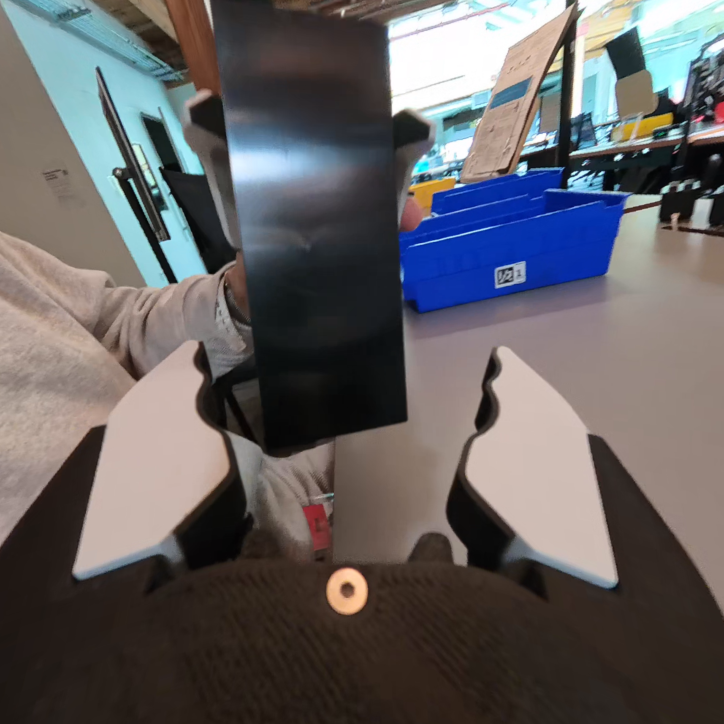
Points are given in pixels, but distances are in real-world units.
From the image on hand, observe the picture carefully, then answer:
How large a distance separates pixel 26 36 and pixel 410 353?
4697 mm

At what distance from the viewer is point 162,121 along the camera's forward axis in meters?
4.573

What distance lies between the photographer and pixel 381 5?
15.412ft

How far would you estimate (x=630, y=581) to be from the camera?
0.193 ft

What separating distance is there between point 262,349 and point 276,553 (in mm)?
145

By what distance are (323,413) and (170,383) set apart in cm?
7.9

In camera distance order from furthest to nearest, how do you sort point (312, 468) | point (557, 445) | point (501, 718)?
point (312, 468) → point (557, 445) → point (501, 718)

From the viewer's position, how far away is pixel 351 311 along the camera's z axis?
162mm

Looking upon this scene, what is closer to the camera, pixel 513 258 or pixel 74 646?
pixel 74 646

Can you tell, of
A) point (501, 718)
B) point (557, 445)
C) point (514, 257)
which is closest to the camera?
point (501, 718)

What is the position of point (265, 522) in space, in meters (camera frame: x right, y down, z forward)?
(-0.069, 0.115, 0.242)

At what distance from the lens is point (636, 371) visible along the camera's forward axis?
29.9cm

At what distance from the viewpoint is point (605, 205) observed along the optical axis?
1.412 ft

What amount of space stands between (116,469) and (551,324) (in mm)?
432

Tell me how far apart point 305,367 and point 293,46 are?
0.129 meters

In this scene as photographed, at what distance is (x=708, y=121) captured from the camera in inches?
78.16

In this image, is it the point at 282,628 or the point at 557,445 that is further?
the point at 557,445

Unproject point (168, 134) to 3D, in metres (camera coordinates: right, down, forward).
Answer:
(-2.753, -3.231, 4.650)

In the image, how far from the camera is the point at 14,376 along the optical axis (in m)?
0.207

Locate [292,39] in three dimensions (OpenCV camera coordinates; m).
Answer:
(-0.027, -0.125, 0.129)

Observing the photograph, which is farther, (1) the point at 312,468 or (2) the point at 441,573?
(1) the point at 312,468

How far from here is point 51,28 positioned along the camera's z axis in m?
3.021

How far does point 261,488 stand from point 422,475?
12.9 cm
